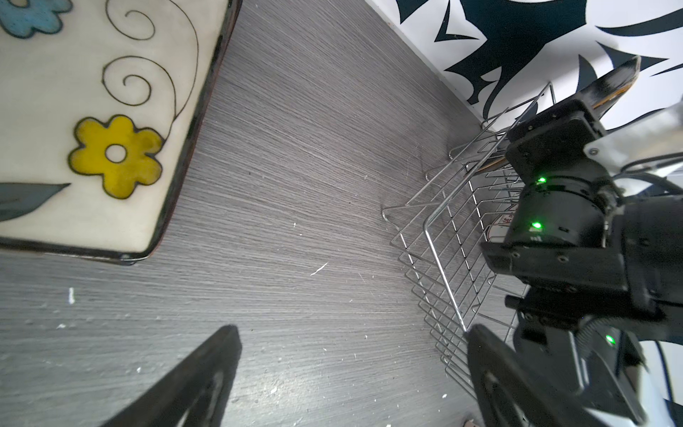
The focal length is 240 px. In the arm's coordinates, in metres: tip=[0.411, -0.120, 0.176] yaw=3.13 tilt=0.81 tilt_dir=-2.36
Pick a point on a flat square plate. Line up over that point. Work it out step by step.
Flat square plate: pixel (93, 110)
Going straight down, the gripper lands at: (244, 275)
Offset right in the picture ≈ -0.100 m
Offset up in the picture ≈ 0.113 m
Picture right, in the arm's axes = (cos(yaw), sin(yaw)) = (cos(3.13), sin(3.13)) = (-1.000, 0.012)
Picture up, in the arm's axes = (-sin(yaw), cos(yaw)) = (-0.012, -1.000)
Move = offset right · picture right + offset up · picture up = -0.100 · (-1.000, 0.012) + 0.113 · (-0.012, -1.000) = (0.099, -0.114) m
New position = tip + move = (0.411, -0.120) + (0.099, -0.114) = (0.510, -0.234) m
Distance to move = √(0.099² + (-0.114)²) = 0.151 m
Lined up before the move (within 0.02 m)? 0.151 ≥ 0.02, so no
